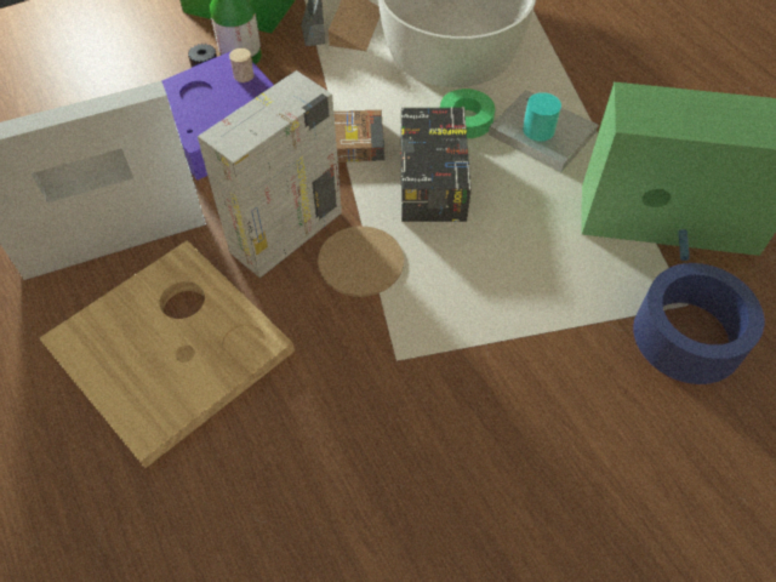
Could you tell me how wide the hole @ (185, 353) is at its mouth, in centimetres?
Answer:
1.8
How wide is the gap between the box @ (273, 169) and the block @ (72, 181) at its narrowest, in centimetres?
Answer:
4.7
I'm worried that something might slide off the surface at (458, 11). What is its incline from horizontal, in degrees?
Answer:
0
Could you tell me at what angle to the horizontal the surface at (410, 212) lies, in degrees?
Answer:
90
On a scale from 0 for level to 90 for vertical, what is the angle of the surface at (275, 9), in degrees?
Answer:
90
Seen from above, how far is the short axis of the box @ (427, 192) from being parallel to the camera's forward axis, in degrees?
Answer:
90
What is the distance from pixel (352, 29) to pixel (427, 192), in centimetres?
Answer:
32.1
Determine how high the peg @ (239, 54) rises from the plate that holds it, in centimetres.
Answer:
2.9
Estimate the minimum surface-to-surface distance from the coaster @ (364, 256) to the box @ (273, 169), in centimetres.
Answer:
1.7
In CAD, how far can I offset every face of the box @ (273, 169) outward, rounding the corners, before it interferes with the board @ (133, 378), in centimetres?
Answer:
2.7
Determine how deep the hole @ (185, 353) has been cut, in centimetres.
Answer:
0.7
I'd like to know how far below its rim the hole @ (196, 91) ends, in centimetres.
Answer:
0.4
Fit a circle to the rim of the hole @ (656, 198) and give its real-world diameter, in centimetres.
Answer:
2.7
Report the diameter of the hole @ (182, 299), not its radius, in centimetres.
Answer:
4.3
